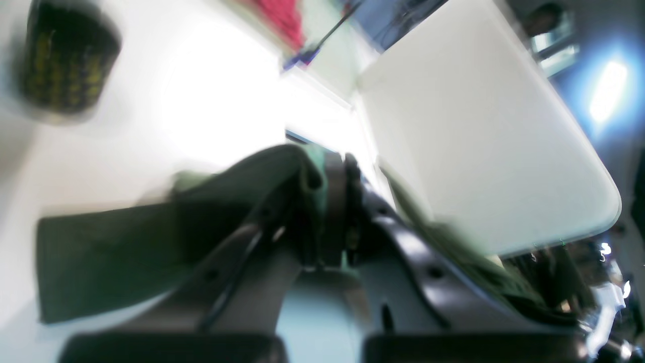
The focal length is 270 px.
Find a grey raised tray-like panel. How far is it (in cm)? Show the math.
Position in the image: (478, 125)
Edge pixels: (411, 31), (542, 246)
Size in the image = sqrt((542 - 411)^2 + (246 - 31)^2) = 252 px
True size: about 71.6 cm
Depth = focal length * true size / size in the image = 270 * 71.6 / 252 = 76.7 cm
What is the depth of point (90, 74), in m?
0.28
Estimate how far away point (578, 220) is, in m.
0.58
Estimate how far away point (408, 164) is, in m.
0.83
